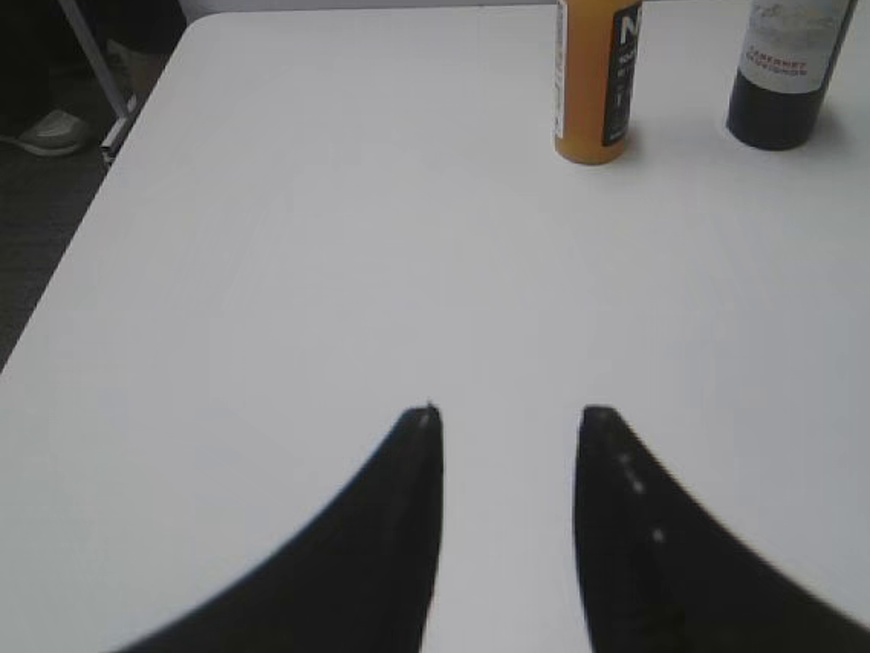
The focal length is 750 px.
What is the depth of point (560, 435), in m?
0.364
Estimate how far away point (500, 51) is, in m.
0.604
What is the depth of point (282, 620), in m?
0.065
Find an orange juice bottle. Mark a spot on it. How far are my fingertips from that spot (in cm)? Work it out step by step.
Where the fingertips would meet: pixel (507, 468), depth ≈ 12.0 cm
Orange juice bottle: pixel (598, 42), depth ≈ 44.4 cm
Forward = object depth - fingertip depth = 44.4 - 12.0 = 32.4 cm
Right of the fingertips ≈ 6.0 cm
Down from the fingertips ≈ -16.4 cm
Total distance = sqrt(forward^2 + right^2 + down^2) = sqrt(32.4^2 + 6.0^2 + (-16.4)^2) = 36.8 cm
